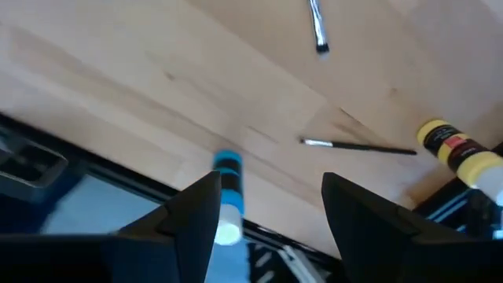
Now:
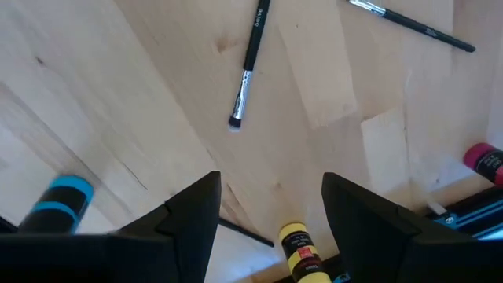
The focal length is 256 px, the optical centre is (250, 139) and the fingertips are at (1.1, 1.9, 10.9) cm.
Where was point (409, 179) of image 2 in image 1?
out of view
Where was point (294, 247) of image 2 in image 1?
[438, 142]
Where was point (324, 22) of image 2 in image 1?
out of view
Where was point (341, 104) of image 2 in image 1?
out of view
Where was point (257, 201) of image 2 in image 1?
[377, 114]
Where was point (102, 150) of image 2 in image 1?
[233, 124]
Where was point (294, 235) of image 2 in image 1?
[434, 132]
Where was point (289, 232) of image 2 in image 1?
[427, 131]
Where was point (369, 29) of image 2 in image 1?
out of view
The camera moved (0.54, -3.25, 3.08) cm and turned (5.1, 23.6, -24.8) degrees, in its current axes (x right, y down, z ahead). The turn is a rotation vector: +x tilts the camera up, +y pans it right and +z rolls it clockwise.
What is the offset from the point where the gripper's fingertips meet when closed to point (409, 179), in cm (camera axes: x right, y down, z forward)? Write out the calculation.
Match in image 1: out of view, so can't triangulate
Estimated depth ≈ 29.9 cm
Right of the camera ≈ 18.8 cm
Down from the camera ≈ 4.7 cm
Offset = (right, down, depth) - fingertips = (18.8, 4.7, 29.9) - (1.1, 1.9, 10.9) = (17.7, 2.8, 19.0) cm
Would closing now pinch that exact spot? no
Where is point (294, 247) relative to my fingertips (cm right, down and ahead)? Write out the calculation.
Match in image 1: (438, 142)
Lens distortion: small
Without the rotation = (438, 142) rotated by (-5.1, -23.6, 24.8) degrees = (293, 208)
Parallax in y = 208 - 247 = -39 px
Pixels from centre = 208 - 139 = 69 px
Depth = (focal length · move down - pixels from centre · move ahead) / parallax = (256 · (-3.25) - 69 · 3.08) / (-39) = (-832 - 212.52) / (-39) = -1044.52 / (-39) = 26.8 cm
Right of the camera = (x - centre x) · depth / focal length = (294 - 250) · 26.8 / 256 = 4.6 cm
Down from the camera = (y - centre y) · depth / focal length = (247 - 139) · 26.8 / 256 = 11.3 cm
Offset = (right, down, depth) - fingertips = (4.6, 11.3, 26.8) - (1.1, 1.9, 10.9) = (3.5, 9.4, 15.9) cm
Would closing now pinch that exact spot? no
